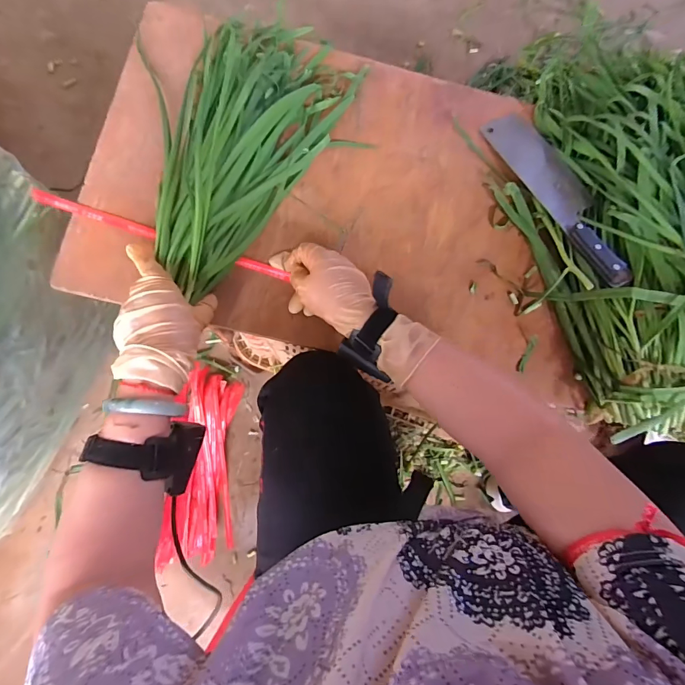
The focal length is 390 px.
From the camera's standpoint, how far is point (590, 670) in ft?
0.592

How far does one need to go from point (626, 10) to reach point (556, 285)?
4.141 ft

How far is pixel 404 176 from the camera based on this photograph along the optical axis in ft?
1.699

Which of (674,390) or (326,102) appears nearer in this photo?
(674,390)

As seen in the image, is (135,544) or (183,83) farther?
(183,83)

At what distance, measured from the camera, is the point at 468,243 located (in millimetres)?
514

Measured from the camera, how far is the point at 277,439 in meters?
0.453

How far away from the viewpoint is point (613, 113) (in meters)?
0.508

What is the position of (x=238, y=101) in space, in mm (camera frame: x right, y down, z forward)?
(-126, -292, 473)

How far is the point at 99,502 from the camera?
1.037 feet

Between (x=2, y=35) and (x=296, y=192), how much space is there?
98.9 centimetres

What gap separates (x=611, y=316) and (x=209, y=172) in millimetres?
491

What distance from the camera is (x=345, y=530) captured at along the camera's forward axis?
31.9cm

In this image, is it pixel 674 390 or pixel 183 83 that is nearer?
pixel 674 390

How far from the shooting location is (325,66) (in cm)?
51.5

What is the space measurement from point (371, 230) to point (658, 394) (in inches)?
14.83

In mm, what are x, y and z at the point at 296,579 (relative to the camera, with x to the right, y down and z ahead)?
(-31, 162, 266)

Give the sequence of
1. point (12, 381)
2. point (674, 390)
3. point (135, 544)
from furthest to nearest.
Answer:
point (12, 381) > point (674, 390) > point (135, 544)

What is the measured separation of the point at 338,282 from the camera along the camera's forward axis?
0.400m

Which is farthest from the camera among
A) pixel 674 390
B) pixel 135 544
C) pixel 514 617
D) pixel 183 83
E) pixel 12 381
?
pixel 12 381

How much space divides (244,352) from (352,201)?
0.436 metres

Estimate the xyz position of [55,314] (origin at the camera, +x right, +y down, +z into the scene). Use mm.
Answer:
(-449, -44, 613)

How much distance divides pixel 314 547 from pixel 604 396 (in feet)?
1.290
